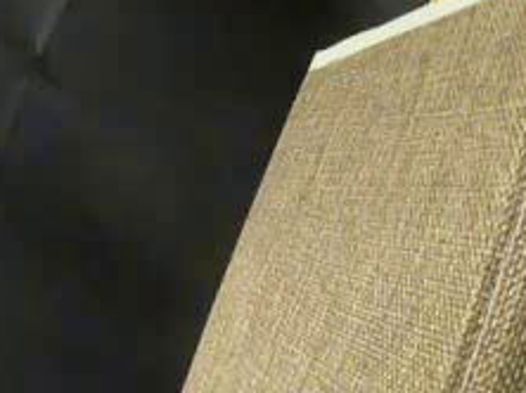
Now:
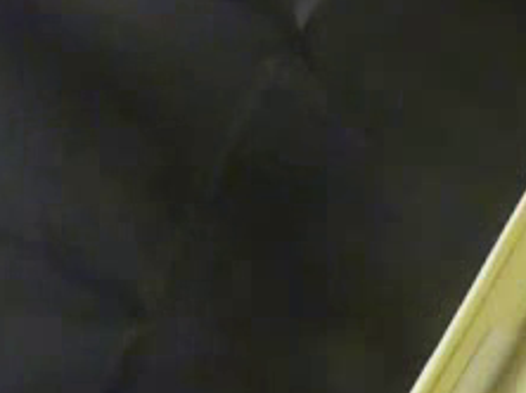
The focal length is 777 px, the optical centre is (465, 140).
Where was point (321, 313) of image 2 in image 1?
[83, 280]
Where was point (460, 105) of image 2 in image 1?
[172, 101]
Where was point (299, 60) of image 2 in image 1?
[41, 77]
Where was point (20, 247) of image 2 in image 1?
out of view
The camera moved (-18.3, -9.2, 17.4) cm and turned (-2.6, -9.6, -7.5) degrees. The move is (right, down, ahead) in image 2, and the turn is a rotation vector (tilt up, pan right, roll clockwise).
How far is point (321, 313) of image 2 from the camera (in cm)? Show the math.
Match in image 1: (83, 280)
Lens distortion: too large to triangulate
Estimated depth ≈ 71.9 cm
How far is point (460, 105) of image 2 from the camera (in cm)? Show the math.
Match in image 1: (172, 101)
Lens distortion: too large to triangulate
Estimated depth ≈ 75.9 cm
